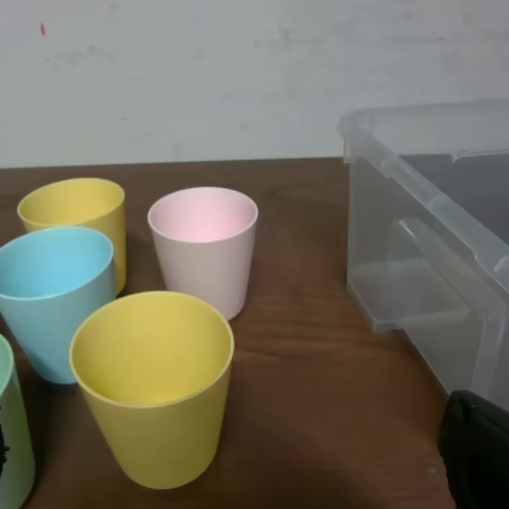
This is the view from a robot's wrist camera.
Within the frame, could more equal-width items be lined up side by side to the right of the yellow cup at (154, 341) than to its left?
yes
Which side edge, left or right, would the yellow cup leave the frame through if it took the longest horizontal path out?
right
